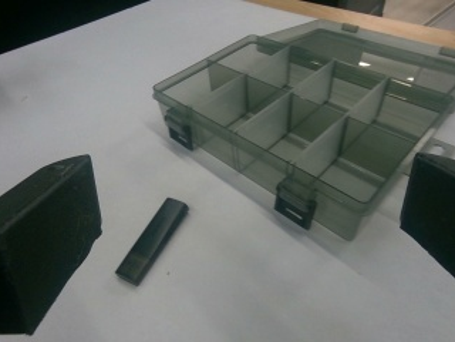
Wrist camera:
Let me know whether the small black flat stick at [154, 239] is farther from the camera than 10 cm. Yes
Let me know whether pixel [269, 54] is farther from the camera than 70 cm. No
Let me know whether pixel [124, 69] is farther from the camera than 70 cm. No
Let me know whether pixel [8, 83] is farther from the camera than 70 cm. No
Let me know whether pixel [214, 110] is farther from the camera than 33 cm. No
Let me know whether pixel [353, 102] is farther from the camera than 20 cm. Yes
